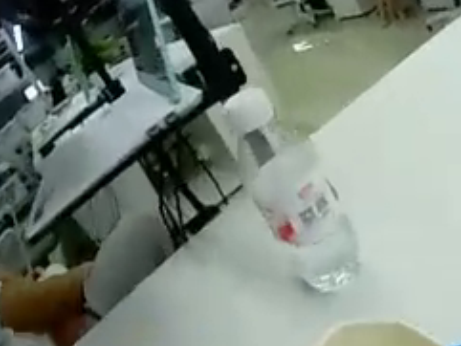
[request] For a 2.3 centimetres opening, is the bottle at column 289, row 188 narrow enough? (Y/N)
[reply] N
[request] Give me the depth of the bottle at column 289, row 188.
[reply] about 27.1 centimetres
